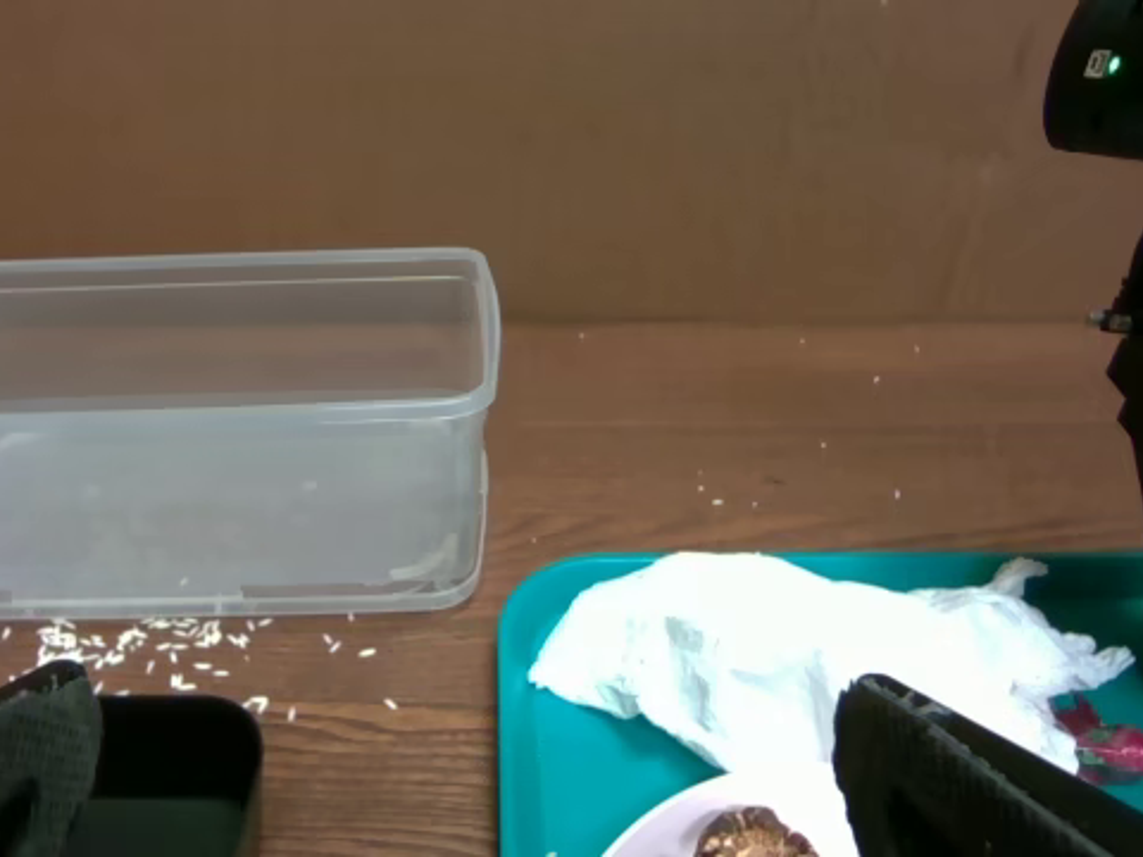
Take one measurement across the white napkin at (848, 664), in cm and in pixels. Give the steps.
True size ≈ 20.3 cm
Edge pixels: (539, 658), (1122, 670)
Size in pixels = sqrt((1122 - 539)^2 + (670 - 658)^2) = 583 px
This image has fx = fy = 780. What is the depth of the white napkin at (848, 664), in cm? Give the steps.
Distance = focal length * true size / size in pixels = 780 * 20.3 / 583 = 27.2 cm
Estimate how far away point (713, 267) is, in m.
0.59
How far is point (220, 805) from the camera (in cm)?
26.0
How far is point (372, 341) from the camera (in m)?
0.45
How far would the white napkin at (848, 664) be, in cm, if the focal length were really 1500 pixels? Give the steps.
Distance = focal length * true size / size in pixels = 1500 * 20.3 / 583 = 52.2 cm
